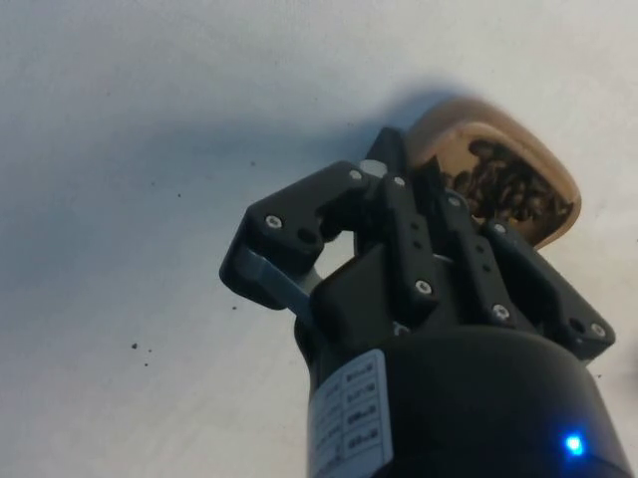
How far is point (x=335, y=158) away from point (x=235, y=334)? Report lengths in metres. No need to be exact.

Looks like 0.12 metres.

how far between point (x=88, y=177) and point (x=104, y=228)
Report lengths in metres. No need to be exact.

Roughly 0.03 metres in a straight line.

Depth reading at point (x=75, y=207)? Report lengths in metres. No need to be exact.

I'd say 0.27 metres.

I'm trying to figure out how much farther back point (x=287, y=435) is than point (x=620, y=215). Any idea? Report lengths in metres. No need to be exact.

by 0.10 metres

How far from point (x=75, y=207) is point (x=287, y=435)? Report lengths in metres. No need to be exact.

approx 0.21 metres

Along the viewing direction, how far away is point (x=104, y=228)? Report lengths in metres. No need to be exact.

About 0.28 metres from the camera.

